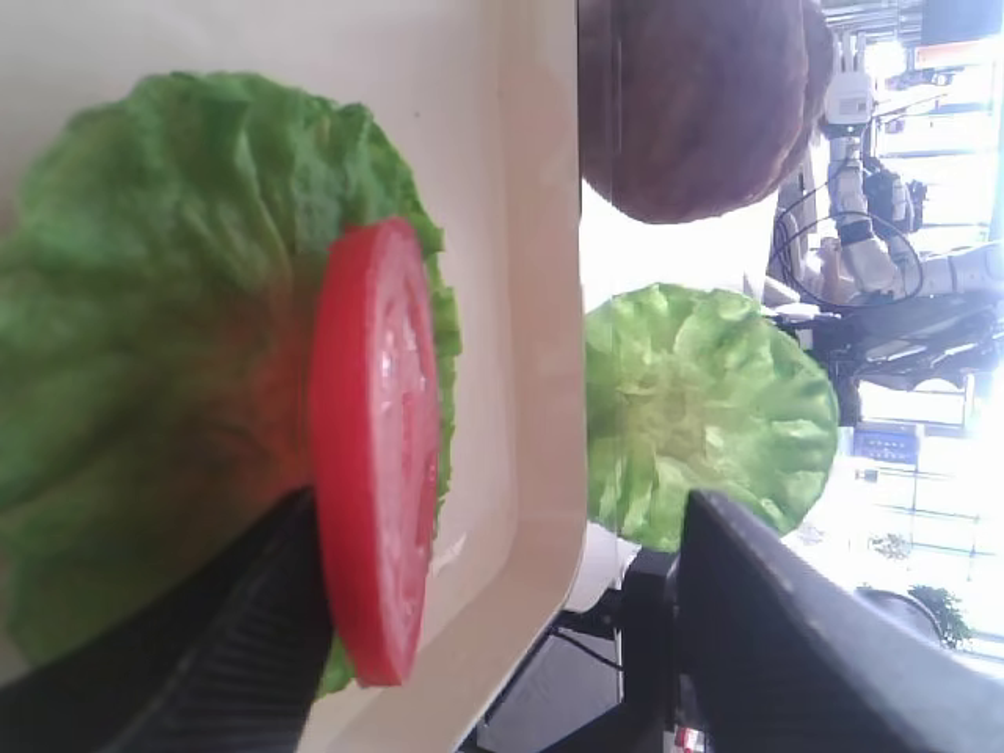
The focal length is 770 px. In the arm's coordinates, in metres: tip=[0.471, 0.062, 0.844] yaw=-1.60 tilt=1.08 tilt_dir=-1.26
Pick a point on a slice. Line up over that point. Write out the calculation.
Slice: at (377, 471)
Spot straight below the gripper: (284, 482)
Offset right in the image ≈ -0.026 m (measured in the arm's xy plane; from this camera angle, the point appears right of the landing spot)
Offset up in the image ≈ 0.013 m
Image right, in the arm's axes = (cos(yaw), sin(yaw)) = (cos(-1.60), sin(-1.60)) = (-0.029, -1.000)
Image up, in the arm's axes = (-sin(yaw), cos(yaw)) = (1.000, -0.029)
Move = offset right · image right + offset up · image up = -0.026 · (-0.029, -1.000) + 0.013 · (1.000, -0.029) = (0.014, 0.026) m
Goal = tip + move = (0.471, 0.062) + (0.014, 0.026) = (0.485, 0.088) m
Length of the move = √(0.014² + 0.026²) = 0.030 m
Lined up to begin with (within 0.02 m)? 0.030 ≥ 0.02, so no
